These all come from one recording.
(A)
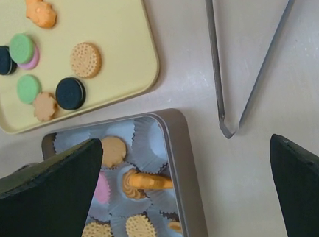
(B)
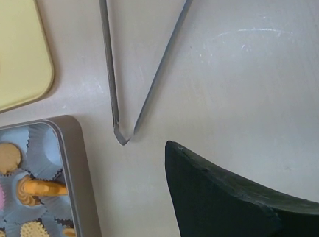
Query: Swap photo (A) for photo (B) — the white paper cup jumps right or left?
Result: left
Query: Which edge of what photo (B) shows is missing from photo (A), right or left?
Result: right
